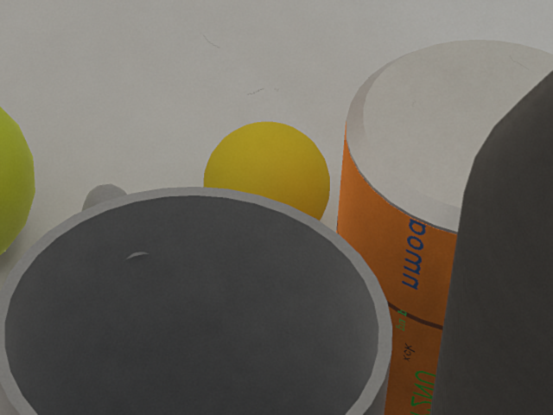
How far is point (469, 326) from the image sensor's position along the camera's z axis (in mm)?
242

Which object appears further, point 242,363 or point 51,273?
point 242,363

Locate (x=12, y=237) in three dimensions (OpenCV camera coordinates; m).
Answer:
(-0.080, 0.009, 0.538)

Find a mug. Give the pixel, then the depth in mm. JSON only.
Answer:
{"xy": [192, 312], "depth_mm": 453}

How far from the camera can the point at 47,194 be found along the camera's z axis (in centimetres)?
58.1

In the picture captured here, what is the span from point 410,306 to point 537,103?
0.687 feet

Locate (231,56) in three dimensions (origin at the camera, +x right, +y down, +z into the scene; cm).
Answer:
(-1.6, -5.4, 63.4)

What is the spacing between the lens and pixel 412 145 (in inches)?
17.30

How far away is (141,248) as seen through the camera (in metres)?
0.433

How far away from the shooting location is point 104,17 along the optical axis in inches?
25.50

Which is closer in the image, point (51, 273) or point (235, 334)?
point (51, 273)

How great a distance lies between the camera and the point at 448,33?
2.128 feet

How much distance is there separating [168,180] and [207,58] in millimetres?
64

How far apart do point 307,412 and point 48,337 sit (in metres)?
0.074

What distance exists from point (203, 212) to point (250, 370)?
0.056 meters

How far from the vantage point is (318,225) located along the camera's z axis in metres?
0.419

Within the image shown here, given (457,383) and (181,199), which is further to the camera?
(181,199)

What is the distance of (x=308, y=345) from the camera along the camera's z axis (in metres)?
0.445
